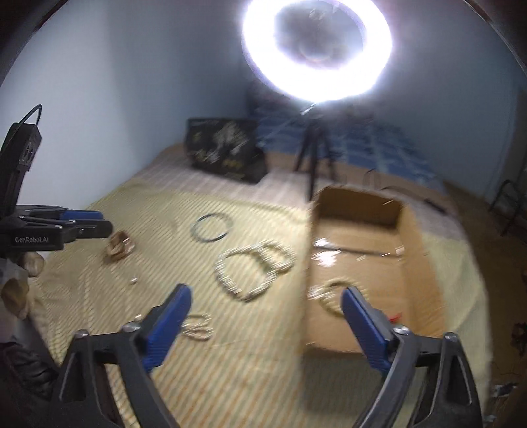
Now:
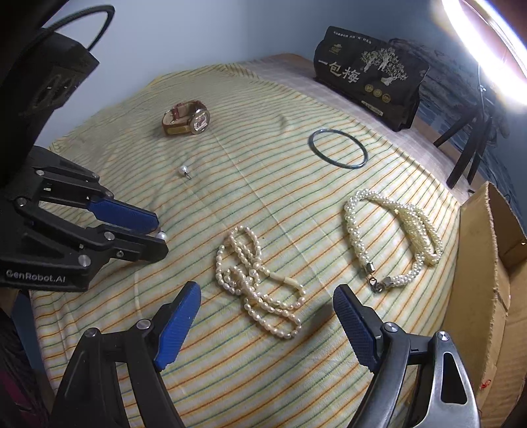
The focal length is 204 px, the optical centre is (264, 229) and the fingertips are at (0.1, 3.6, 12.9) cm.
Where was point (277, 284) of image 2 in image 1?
[194, 317]
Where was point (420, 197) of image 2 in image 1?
[271, 231]
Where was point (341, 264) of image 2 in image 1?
[221, 297]
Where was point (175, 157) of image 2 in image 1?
[125, 274]
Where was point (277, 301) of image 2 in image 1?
[197, 325]
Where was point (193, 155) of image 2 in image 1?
[134, 270]
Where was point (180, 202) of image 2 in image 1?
[139, 299]
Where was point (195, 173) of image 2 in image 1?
[140, 279]
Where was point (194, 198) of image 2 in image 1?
[144, 294]
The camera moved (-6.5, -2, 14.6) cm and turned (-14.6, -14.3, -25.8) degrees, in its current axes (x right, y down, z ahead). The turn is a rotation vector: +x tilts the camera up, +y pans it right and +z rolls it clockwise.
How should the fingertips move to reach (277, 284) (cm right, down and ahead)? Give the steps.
In image 1: (194, 317)
Lens distortion: too large to triangulate
Depth by eye ≈ 12.7 cm
Right of the camera ≈ 0.9 cm
Down from the camera ≈ 3.6 cm
Offset = (right, down, depth) − fingertips = (0.9, 3.6, 12.7) − (0.1, 3.6, 12.9) = (0.8, 0.0, -0.2) cm
Between the fingers? yes
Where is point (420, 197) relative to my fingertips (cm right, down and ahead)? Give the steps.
In image 1: (271, 231)
Lens distortion: too large to triangulate
Depth by eye ≈ 17.8 cm
Right of the camera ≈ 17.6 cm
Down from the camera ≈ -3.5 cm
Offset = (right, down, depth) − fingertips = (17.6, -3.5, 17.8) − (0.1, 3.6, 12.9) = (17.5, -7.1, 4.9) cm
Between the fingers? no
